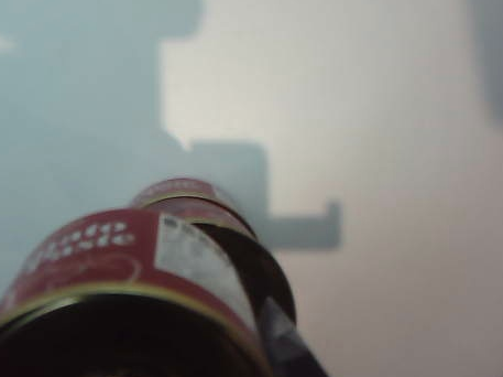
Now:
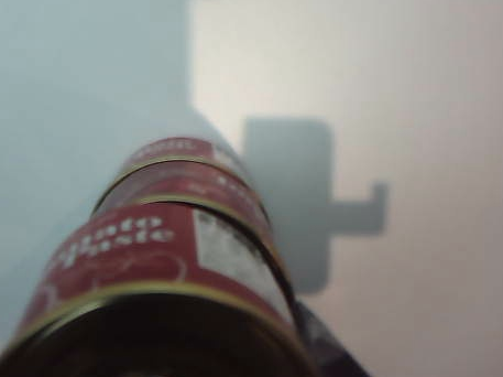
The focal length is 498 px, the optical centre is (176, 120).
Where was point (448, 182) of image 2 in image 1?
[391, 202]
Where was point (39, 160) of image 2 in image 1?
[45, 187]
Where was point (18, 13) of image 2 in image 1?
[31, 62]
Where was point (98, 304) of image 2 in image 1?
moved
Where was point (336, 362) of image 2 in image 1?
on the gripper
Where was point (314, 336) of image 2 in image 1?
on the gripper
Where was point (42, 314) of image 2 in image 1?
on the gripper
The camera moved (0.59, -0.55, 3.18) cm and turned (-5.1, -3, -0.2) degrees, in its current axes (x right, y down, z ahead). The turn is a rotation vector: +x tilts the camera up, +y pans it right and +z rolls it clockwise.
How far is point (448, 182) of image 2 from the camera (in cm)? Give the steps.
Match in image 1: (391, 202)
Lens distortion: small
Corrected for the turn = (391, 202) rotated by (5.1, 3, 0.2) degrees = (420, 159)
Disparity in x = 420 - 448 = -28 px
Pixels from centre = 420 - 176 = 244 px
Depth = (focal length × move right - pixels from centre × move ahead) / disparity = (498 × 0.59 - 244 × 3.18) / (-28) = (293.82 - 775.92) / (-28) = -482.1 / (-28) = 17.2 cm
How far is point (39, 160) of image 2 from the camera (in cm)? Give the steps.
Match in image 1: (45, 187)
Lens distortion: small
Corrected for the turn = (45, 187) rotated by (5.1, 3, 0.2) degrees = (73, 141)
Disparity in x = 73 - 39 = 34 px
Pixels from centre = 73 - 176 = -103 px
Depth = (focal length × move right - pixels from centre × move ahead) / disparity = (498 × 0.59 - (-103) × 3.18) / 34 = (293.82 - (-327.54)) / 34 = 621.36 / 34 = 18.3 cm
